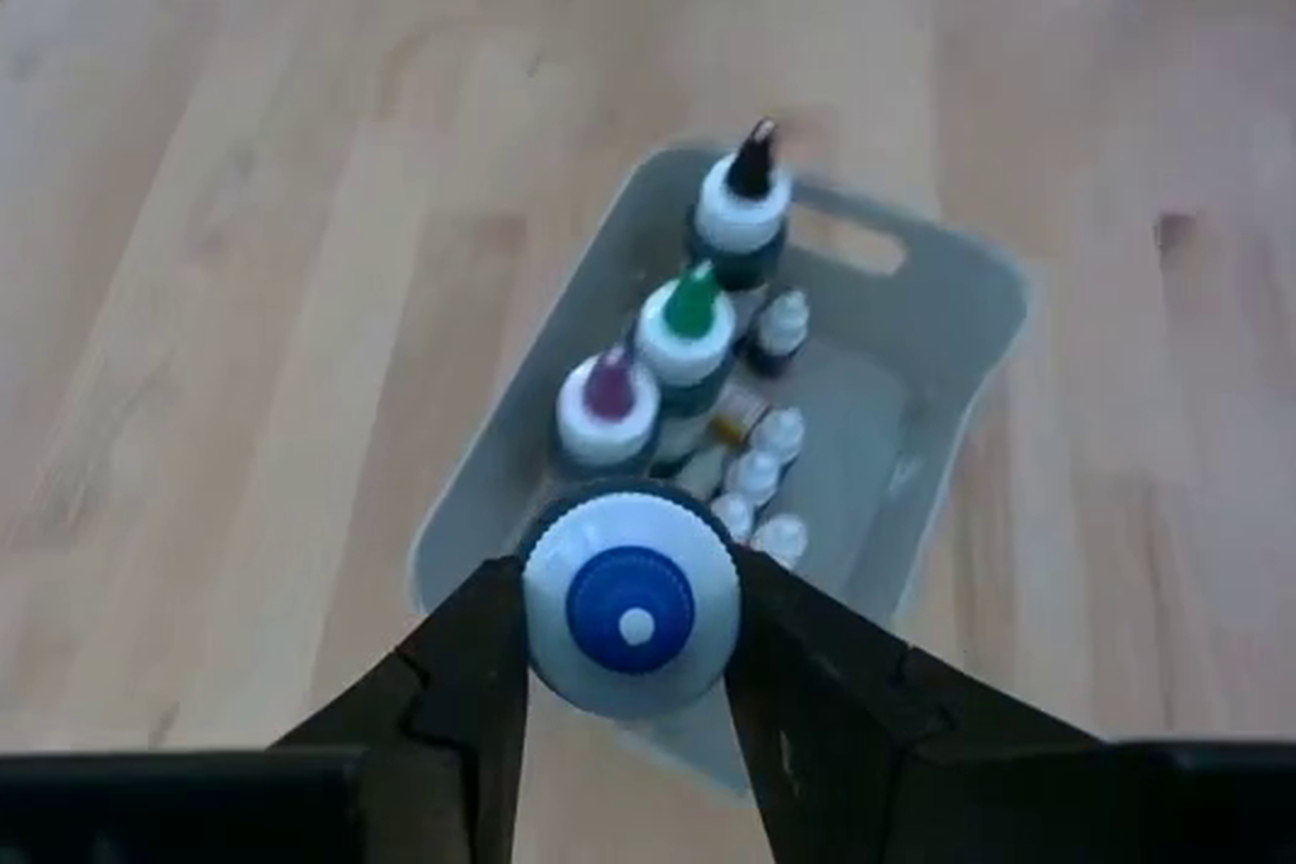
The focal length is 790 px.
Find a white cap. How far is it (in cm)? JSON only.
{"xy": [561, 576], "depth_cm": 9.3}
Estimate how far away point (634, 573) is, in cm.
9.0
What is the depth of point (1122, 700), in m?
0.279
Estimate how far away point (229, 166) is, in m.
0.394
